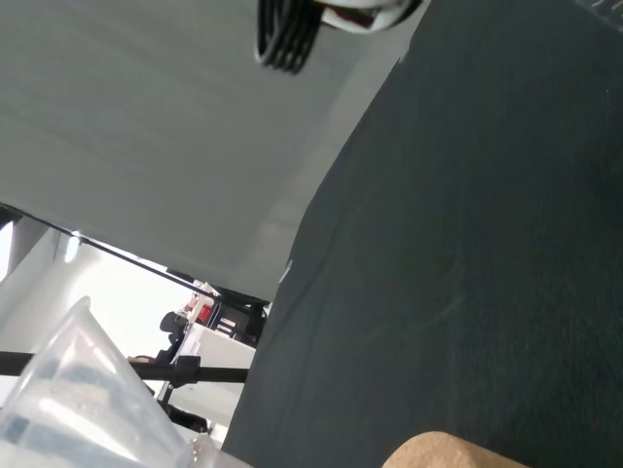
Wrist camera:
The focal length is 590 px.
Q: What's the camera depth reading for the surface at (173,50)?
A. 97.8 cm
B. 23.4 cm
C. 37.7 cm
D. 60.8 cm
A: A
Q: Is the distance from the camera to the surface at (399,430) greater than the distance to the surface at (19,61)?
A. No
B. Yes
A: A
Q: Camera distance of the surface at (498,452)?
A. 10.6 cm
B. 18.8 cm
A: B
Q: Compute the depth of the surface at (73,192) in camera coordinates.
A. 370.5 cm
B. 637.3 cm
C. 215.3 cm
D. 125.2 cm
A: D
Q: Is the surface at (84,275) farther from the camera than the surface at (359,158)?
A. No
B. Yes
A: B
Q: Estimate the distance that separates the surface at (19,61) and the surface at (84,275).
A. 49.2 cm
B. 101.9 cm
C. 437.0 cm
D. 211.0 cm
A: C
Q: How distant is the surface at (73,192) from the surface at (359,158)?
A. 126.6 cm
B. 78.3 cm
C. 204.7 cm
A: B
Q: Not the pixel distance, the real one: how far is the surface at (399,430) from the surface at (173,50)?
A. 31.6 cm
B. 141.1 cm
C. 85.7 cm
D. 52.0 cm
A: C
